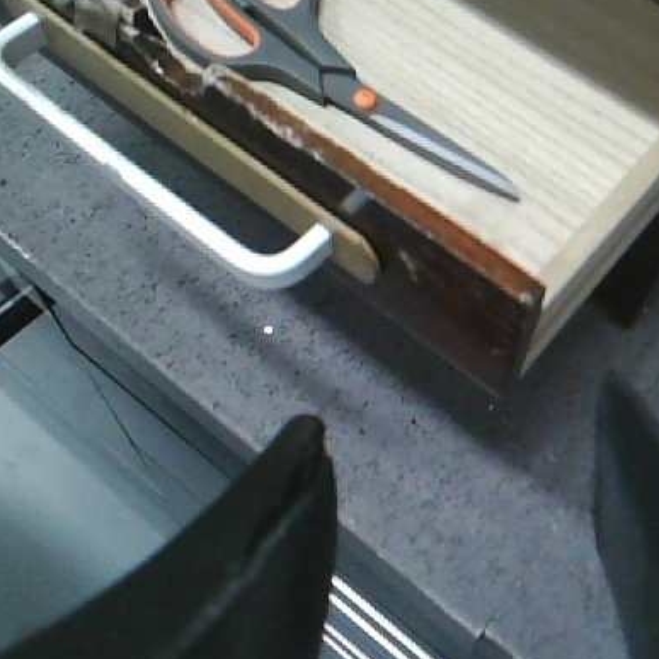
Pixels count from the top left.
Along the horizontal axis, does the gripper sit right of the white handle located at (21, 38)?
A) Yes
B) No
A
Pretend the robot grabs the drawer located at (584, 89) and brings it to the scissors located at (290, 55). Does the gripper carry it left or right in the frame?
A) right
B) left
B
